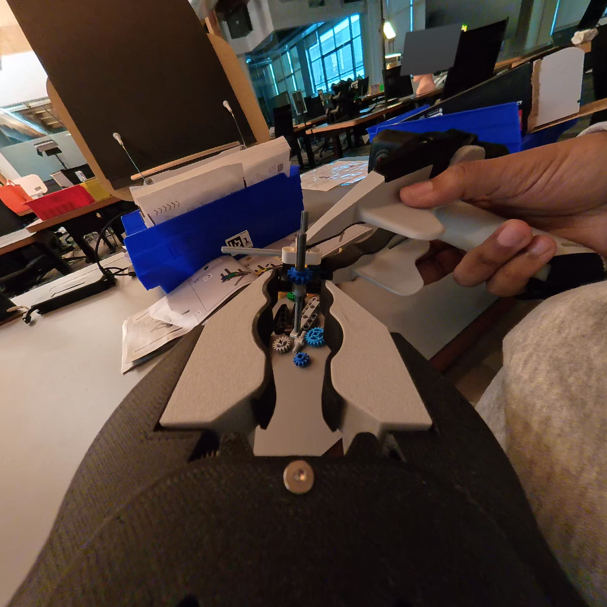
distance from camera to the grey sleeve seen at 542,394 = 9.1 centimeters
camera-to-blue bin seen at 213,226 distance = 37.8 centimeters
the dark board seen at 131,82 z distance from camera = 46.0 centimeters
